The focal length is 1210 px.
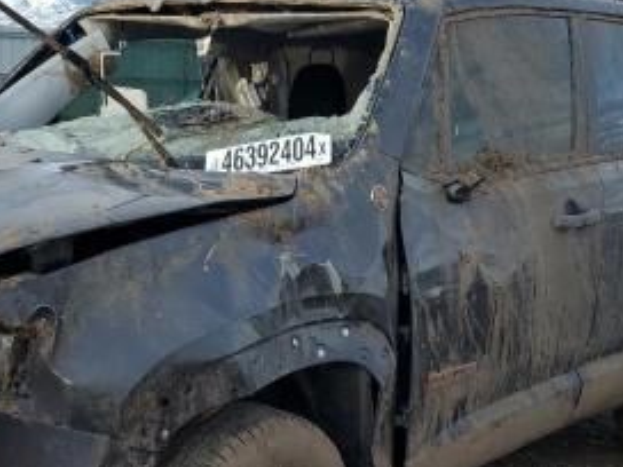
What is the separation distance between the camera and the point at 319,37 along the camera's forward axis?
4170 mm

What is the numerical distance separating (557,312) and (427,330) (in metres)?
0.77

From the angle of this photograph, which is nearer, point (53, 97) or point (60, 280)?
point (60, 280)

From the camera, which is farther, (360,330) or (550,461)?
(550,461)

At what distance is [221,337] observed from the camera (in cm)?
275

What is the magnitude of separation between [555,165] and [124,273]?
1.96 meters

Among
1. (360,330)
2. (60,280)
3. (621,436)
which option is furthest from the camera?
(621,436)

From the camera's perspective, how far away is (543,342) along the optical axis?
3986 mm

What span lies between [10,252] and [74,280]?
147mm

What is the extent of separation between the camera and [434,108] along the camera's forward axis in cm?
365

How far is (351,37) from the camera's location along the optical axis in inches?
159

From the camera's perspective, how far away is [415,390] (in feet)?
11.2

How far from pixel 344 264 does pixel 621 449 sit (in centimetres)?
273

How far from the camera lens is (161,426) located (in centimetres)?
262

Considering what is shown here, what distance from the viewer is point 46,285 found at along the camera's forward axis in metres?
2.51

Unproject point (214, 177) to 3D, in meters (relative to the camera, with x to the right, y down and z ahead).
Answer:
(-0.25, -0.14, 3.13)

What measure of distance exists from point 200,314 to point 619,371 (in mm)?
2289

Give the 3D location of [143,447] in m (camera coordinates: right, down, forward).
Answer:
(-0.36, 0.46, 2.58)

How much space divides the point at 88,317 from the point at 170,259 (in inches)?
11.0

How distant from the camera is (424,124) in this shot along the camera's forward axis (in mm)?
3597

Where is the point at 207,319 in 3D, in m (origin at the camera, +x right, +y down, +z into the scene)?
(-0.24, 0.19, 2.73)

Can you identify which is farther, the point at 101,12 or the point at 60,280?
the point at 101,12

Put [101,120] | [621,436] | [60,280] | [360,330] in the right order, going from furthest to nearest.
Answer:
[621,436] > [101,120] > [360,330] > [60,280]
